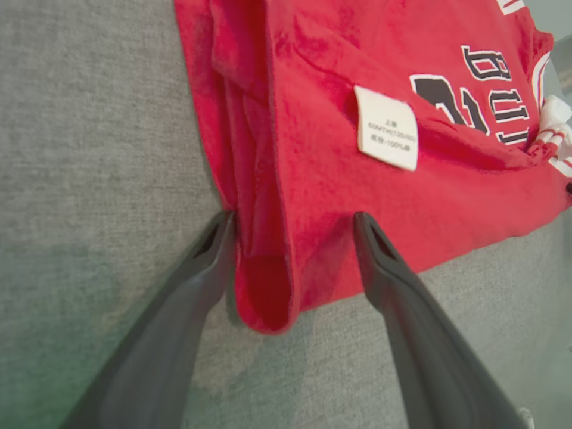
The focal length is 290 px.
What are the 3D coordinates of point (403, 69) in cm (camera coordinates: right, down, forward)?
(6.5, -8.0, 15.7)

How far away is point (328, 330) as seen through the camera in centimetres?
11.6

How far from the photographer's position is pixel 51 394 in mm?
70

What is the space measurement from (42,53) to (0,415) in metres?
0.092

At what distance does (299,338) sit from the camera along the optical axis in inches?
4.27

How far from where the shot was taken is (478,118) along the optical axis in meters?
0.198

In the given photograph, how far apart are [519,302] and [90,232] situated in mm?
272

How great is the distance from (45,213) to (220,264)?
46mm

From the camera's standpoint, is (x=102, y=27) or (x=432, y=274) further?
(x=432, y=274)

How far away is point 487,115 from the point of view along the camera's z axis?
207mm

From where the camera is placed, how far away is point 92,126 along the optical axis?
0.257 feet

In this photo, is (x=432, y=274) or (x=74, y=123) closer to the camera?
(x=74, y=123)

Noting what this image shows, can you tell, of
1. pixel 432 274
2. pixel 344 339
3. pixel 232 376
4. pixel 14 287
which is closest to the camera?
pixel 14 287

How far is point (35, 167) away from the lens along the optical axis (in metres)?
0.071

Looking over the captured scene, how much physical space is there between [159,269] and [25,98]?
0.057 m

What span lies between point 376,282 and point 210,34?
97 millimetres

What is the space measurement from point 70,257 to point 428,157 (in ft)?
0.531

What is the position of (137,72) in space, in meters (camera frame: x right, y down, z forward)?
(-0.046, -0.044, 0.086)

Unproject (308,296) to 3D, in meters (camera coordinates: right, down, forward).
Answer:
(0.009, 0.030, 0.109)

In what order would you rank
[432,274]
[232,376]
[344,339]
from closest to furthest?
[232,376], [344,339], [432,274]

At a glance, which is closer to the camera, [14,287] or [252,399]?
[14,287]

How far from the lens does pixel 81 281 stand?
7.4 centimetres

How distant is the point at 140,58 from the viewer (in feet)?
0.285
